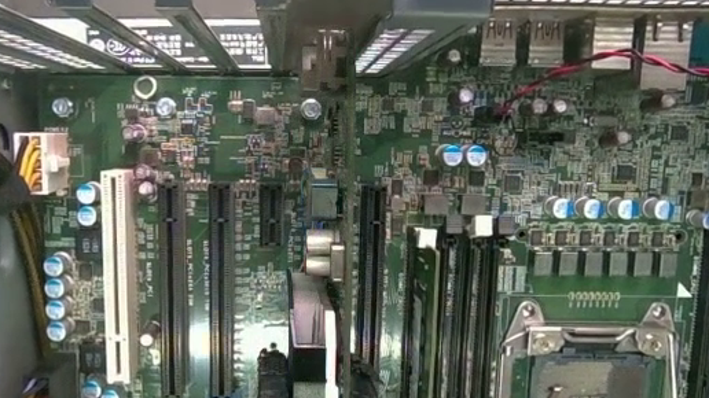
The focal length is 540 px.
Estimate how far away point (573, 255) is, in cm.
21.8
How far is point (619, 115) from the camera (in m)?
0.217
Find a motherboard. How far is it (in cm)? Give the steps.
Position in the image: (520, 255)
Edges: (46, 230), (698, 285)
Size in the image = √((698 - 46)² + (285 - 230)²) = 654 px
Physical size ≈ 27.5 cm
Depth = focal length · physical size / size in the image = 540 · 27.5 / 654 = 22.7 cm
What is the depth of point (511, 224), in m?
0.204
